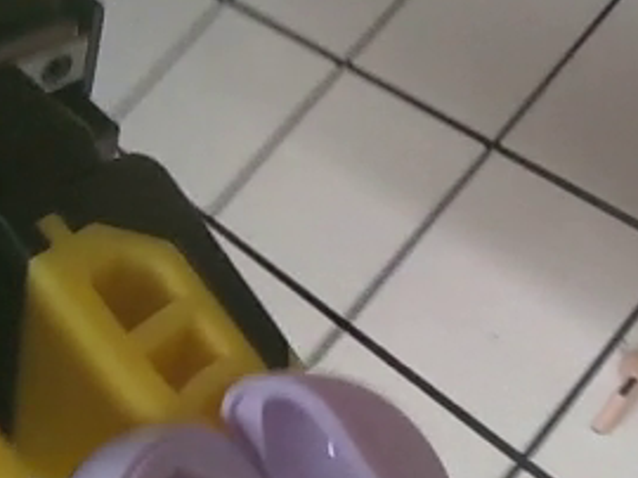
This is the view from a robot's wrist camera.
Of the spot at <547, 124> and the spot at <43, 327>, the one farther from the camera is the spot at <547, 124>.
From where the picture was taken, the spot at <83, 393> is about 132 millimeters away.
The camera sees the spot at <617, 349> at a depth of 330 millimeters.
